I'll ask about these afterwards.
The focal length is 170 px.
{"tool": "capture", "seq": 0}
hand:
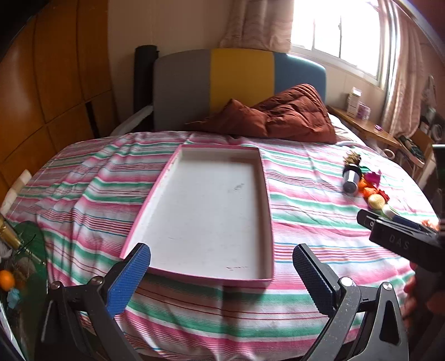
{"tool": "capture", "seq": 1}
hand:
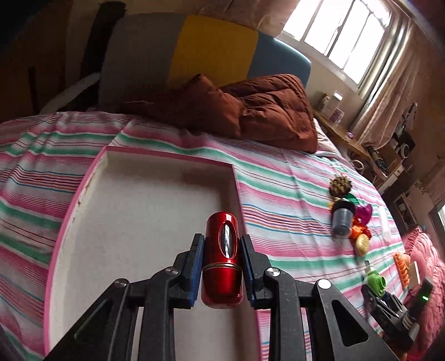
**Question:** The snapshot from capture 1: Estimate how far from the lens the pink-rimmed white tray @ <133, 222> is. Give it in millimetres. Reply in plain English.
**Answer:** About 171 millimeters.

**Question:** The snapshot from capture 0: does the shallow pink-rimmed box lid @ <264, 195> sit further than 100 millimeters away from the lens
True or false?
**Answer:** true

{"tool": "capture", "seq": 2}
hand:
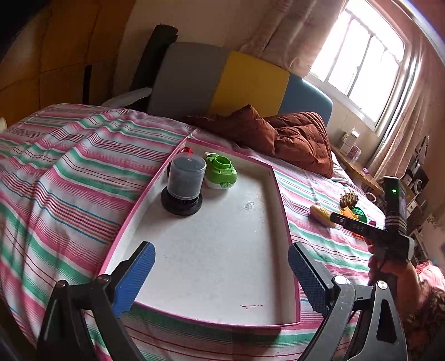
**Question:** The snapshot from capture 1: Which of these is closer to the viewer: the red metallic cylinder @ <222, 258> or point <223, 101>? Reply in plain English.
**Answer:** the red metallic cylinder @ <222, 258>

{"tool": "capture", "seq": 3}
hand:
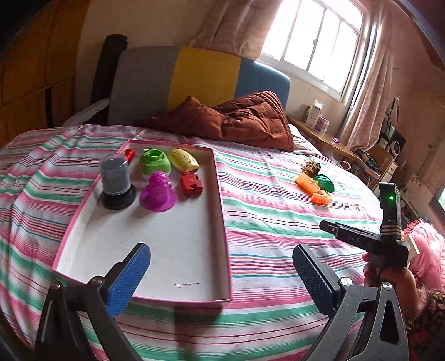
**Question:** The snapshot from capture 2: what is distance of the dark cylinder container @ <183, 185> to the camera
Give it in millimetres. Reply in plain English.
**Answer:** It's 195 millimeters away.

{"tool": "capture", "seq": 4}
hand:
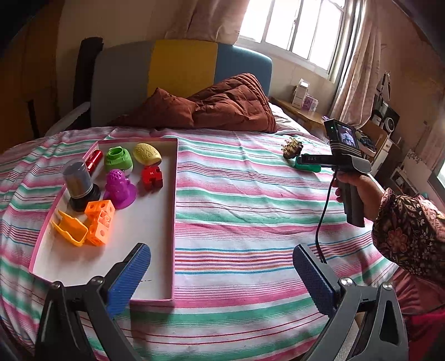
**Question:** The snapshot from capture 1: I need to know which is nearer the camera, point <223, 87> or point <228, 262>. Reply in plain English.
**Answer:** Point <228, 262>, it seems.

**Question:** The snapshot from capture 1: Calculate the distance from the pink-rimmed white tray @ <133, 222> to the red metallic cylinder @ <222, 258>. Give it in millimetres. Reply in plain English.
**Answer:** The distance is about 126 millimeters.

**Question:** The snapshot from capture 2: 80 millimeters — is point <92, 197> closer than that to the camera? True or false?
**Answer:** false

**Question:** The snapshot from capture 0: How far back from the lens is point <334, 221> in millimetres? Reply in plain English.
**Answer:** Around 261 millimeters.

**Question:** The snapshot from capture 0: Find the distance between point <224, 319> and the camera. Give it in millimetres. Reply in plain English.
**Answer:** The camera is 157 millimeters from point <224, 319>.

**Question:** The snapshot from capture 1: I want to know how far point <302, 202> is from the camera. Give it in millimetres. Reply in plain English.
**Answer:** 292 millimeters, roughly.

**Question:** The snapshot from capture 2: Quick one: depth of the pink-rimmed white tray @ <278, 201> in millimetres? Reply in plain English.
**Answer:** Looks like 270 millimeters.

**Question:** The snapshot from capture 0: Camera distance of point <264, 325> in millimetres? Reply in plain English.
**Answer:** Maybe 148 millimeters.

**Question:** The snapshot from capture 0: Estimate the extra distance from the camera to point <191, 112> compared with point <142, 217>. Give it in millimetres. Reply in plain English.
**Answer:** Looks like 717 millimeters.

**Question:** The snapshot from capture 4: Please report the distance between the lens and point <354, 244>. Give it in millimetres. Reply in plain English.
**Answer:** Approximately 246 millimeters.

